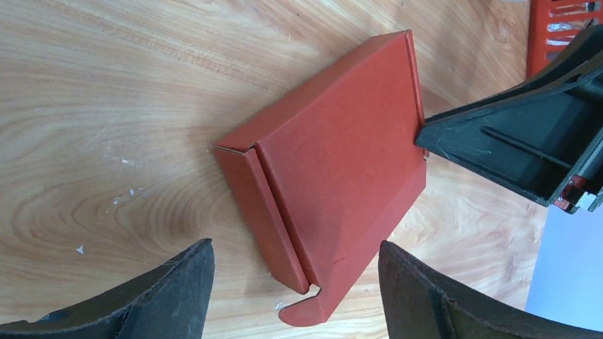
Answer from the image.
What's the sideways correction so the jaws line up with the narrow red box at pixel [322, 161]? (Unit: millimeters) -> Something like 12 millimeters right.
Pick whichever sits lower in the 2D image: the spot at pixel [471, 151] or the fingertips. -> In the 2D image, the fingertips appear lower than the spot at pixel [471, 151].
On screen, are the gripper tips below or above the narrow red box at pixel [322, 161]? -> The gripper tips appear below the narrow red box at pixel [322, 161] in the picture.
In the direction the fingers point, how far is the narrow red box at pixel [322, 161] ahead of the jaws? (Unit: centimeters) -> Approx. 3.4 centimeters.
